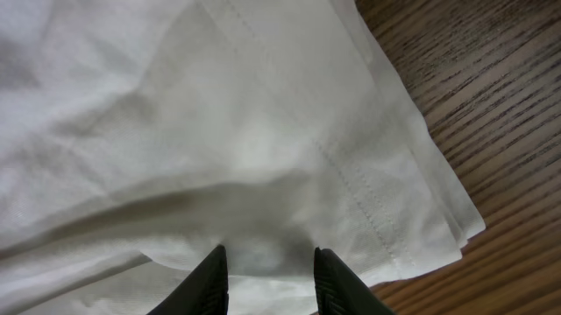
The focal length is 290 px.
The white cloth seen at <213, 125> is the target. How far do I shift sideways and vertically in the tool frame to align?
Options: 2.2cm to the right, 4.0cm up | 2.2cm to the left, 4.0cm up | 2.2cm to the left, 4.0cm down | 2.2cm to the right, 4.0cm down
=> 2.2cm to the left, 4.0cm up
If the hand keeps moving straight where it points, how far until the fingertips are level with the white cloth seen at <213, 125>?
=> 2.2cm.
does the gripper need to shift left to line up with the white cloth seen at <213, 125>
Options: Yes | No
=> Yes
